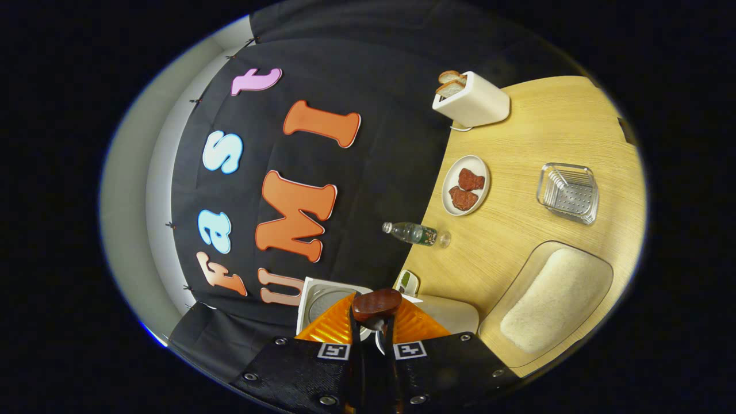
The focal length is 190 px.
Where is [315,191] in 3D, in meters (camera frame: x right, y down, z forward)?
(-0.202, -0.086, 0.679)

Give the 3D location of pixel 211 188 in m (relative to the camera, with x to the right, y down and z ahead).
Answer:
(-0.701, -0.116, 0.593)

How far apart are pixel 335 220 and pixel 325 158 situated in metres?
0.278

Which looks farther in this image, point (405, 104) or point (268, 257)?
point (268, 257)

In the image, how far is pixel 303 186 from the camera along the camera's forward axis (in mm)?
665

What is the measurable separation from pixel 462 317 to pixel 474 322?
44 mm

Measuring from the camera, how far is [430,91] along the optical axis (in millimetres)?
619

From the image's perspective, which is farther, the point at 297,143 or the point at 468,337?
the point at 297,143

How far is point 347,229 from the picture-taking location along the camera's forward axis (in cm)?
74.2

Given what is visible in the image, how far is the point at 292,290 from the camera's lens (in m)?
0.787

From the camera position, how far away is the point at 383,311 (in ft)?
0.294

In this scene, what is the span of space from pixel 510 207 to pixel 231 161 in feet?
3.181

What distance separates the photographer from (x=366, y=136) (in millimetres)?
656

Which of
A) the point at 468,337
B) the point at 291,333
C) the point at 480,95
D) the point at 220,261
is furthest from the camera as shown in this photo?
the point at 291,333

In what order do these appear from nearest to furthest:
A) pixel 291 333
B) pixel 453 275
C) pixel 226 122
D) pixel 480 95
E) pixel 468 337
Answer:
pixel 468 337
pixel 480 95
pixel 453 275
pixel 226 122
pixel 291 333

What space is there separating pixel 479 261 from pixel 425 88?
799 mm

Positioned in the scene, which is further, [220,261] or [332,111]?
[220,261]

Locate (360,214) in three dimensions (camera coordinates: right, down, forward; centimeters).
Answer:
(-3.2, 1.1, 73.4)

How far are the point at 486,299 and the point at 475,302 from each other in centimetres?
3.8

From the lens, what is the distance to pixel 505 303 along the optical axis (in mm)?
266

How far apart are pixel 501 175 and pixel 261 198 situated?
821 millimetres

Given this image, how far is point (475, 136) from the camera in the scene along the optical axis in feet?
1.636

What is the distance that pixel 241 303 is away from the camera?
76.3 cm
